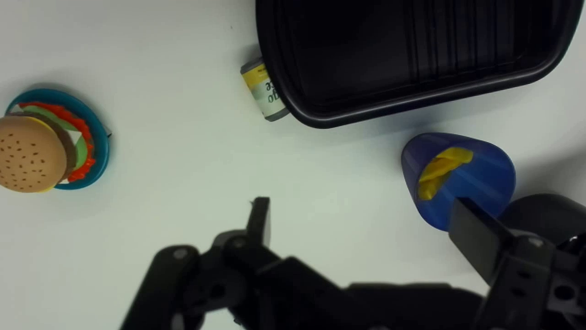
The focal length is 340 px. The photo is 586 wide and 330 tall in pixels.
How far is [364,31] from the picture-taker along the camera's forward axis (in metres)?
0.299

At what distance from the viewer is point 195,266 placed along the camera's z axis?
105 mm

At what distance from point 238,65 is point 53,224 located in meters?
0.271

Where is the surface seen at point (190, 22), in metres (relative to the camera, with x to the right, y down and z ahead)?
(-0.093, -0.129, 0.301)

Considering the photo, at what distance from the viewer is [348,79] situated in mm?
313

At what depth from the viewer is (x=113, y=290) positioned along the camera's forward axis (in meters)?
0.405

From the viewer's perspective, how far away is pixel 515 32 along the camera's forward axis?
0.295 metres

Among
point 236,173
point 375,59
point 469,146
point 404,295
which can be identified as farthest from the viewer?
point 236,173

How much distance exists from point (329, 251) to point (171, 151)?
0.207 meters

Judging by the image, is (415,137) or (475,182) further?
(415,137)

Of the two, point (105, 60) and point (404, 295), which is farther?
point (105, 60)

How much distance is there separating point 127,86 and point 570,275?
34.4 cm

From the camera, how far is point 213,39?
30.7cm

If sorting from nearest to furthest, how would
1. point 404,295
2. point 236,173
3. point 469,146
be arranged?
point 404,295 → point 469,146 → point 236,173

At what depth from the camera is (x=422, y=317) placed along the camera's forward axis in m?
0.085

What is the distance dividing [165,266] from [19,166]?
0.256m

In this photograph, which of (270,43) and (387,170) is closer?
(270,43)

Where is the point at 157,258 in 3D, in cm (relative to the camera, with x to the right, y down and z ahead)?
(-4.3, 2.9, 10.7)

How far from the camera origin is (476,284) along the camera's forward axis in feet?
1.345

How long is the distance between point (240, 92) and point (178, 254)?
237 mm

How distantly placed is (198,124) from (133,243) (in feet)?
0.533

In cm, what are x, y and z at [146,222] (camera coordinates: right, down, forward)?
(-16.3, 6.3, 37.1)

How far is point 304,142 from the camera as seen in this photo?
1.115 feet
